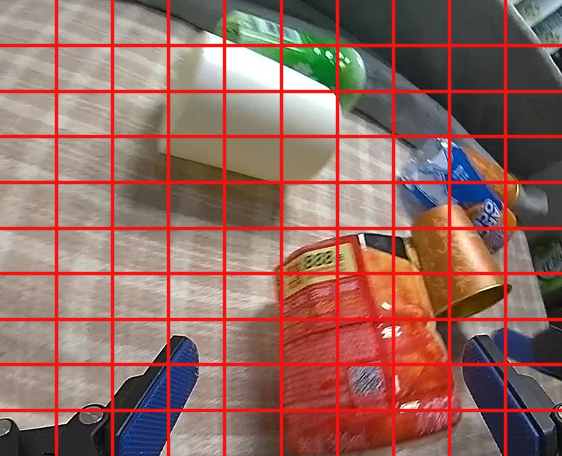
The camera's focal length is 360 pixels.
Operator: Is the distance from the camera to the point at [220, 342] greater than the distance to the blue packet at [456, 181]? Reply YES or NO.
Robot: NO
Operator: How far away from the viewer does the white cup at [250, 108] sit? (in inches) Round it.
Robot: about 7 inches
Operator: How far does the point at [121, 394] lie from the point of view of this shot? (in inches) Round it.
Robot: about 3 inches
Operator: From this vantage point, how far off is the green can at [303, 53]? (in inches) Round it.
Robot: about 9 inches
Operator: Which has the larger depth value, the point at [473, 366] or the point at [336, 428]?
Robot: the point at [336, 428]
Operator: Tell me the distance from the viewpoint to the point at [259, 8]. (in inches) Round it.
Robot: about 11 inches
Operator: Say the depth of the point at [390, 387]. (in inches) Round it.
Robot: about 5 inches
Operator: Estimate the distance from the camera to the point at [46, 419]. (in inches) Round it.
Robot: about 4 inches
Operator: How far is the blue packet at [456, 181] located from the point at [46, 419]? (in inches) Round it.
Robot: about 13 inches
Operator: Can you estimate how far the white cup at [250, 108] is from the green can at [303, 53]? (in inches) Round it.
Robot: about 4 inches
